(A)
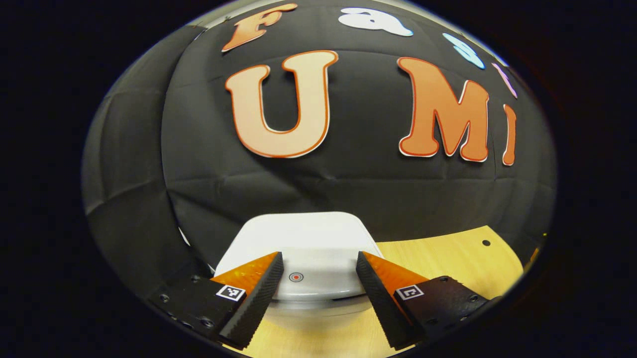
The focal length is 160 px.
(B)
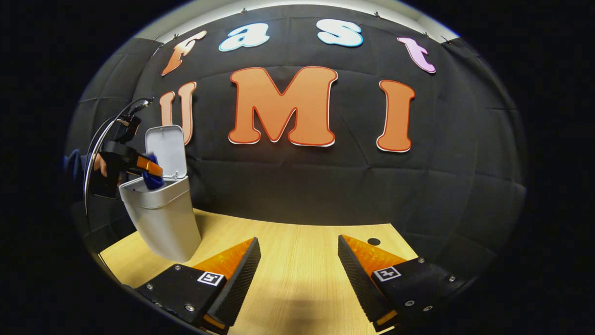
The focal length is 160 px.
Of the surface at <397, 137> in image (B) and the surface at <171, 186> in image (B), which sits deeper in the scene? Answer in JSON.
{"result": "surface at <397, 137> in image (B)"}
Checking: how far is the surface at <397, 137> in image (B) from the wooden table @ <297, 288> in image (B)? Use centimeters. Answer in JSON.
{"result_cm": 62.9}
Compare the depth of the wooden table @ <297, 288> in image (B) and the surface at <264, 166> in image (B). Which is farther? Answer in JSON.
{"result": "surface at <264, 166> in image (B)"}
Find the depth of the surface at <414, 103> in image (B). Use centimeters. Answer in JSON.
{"result_cm": 41.7}
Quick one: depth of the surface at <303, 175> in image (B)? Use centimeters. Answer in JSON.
{"result_cm": 52.8}
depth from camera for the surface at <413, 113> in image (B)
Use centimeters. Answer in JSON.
{"result_cm": 42.9}
